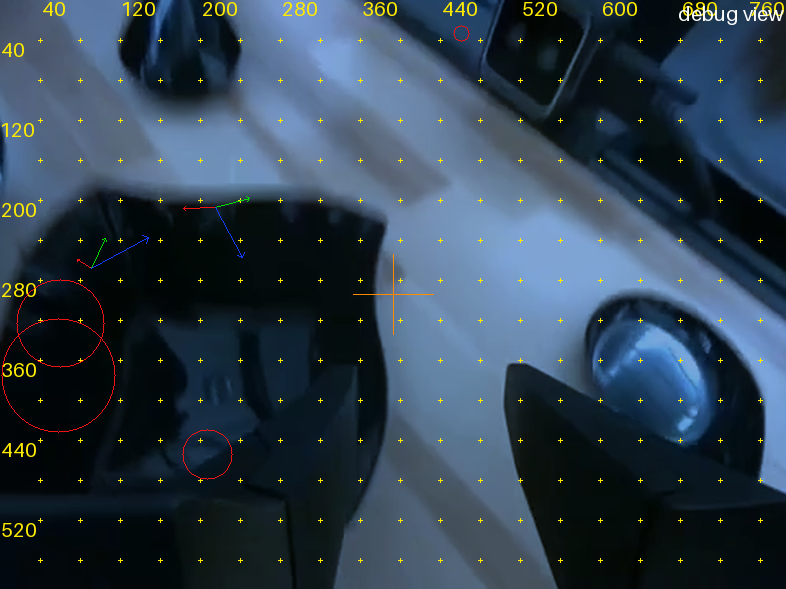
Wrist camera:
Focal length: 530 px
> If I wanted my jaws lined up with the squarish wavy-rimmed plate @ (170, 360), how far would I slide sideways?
left 7.1 cm
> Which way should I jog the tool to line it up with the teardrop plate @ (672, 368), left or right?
right
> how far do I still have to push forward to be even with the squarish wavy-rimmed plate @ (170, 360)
3.7 cm
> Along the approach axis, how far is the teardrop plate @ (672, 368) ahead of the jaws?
4.2 cm
